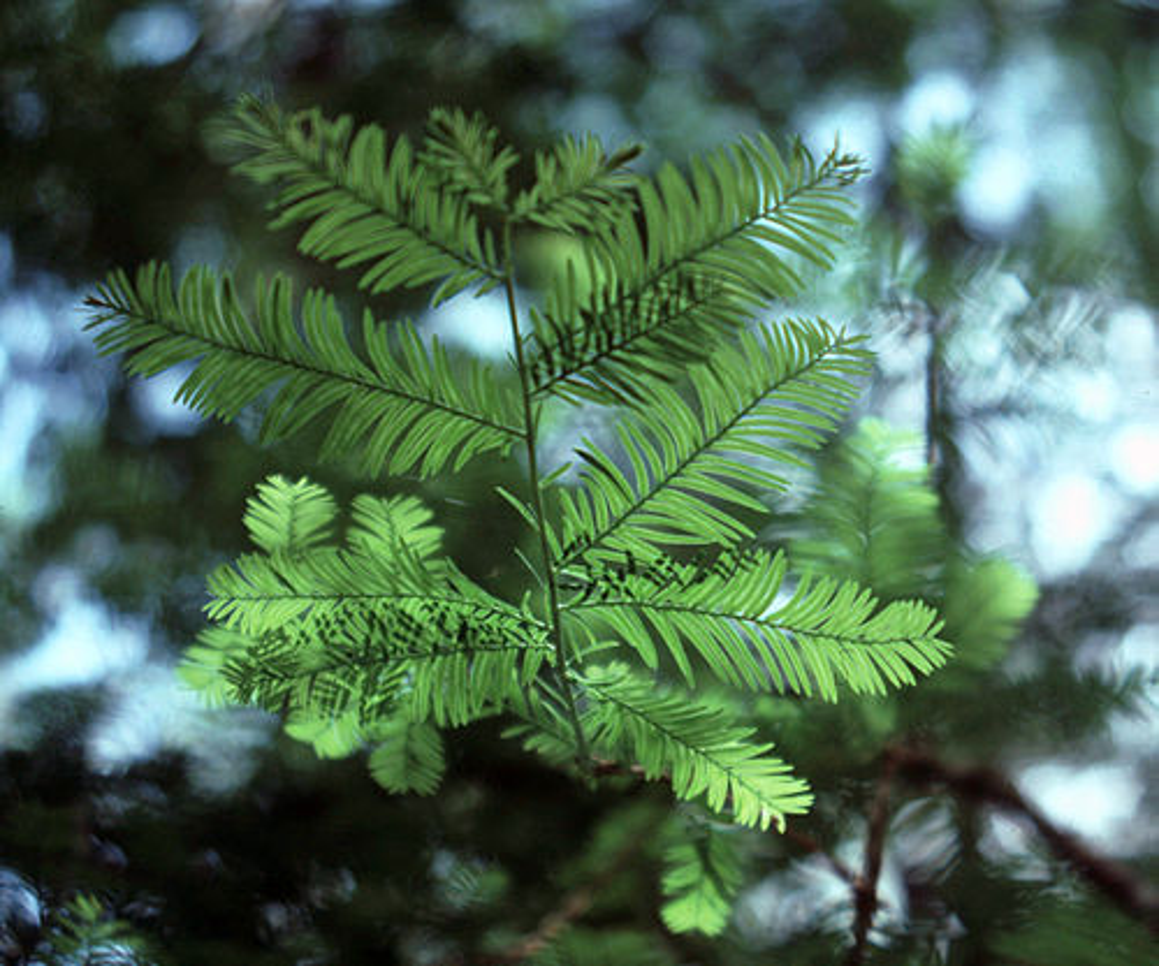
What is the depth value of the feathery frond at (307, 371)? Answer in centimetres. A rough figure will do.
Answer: 26 centimetres, roughly.
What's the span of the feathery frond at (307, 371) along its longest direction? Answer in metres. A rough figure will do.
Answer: That's around 0.11 metres.
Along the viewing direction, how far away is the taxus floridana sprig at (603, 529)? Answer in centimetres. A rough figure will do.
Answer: Roughly 28 centimetres.
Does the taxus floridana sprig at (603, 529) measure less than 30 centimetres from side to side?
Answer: Yes
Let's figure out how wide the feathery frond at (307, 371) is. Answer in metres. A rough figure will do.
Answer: It measures about 0.03 metres.
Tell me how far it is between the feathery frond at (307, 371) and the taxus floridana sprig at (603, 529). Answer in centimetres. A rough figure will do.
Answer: Just about 8 centimetres.
